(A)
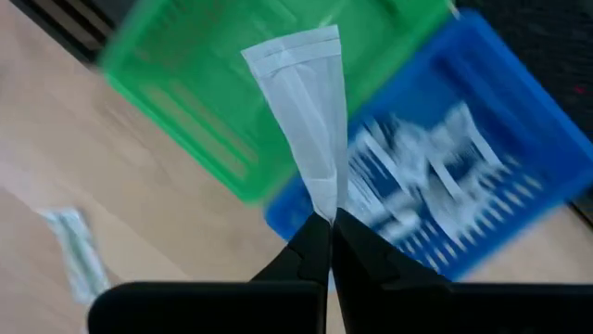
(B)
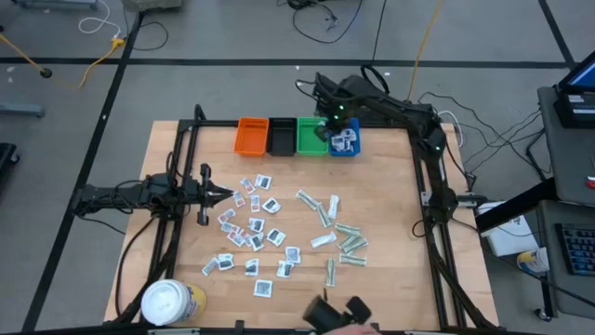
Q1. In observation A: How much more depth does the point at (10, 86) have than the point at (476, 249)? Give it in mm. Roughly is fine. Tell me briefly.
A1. 45 mm, approximately.

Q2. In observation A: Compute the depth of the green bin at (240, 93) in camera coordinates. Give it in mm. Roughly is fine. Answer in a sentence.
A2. That's 211 mm.

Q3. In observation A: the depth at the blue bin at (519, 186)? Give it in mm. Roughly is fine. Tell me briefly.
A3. Around 183 mm.

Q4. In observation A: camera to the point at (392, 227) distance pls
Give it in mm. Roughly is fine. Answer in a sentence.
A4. Its depth is about 194 mm.

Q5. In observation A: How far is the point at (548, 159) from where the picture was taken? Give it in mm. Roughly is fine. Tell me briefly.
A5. Approximately 175 mm.

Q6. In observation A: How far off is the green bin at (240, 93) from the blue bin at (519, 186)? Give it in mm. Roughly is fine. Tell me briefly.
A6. Roughly 190 mm in a straight line.

